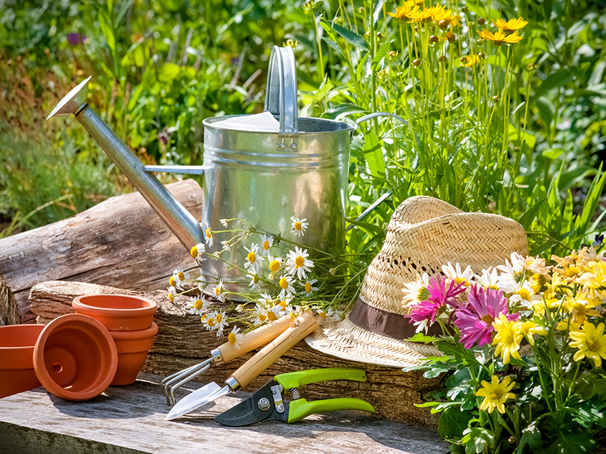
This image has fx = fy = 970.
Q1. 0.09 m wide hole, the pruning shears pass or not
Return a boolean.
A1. True

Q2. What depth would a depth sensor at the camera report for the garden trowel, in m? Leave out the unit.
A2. 1.24

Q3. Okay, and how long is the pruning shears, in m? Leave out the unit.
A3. 0.20

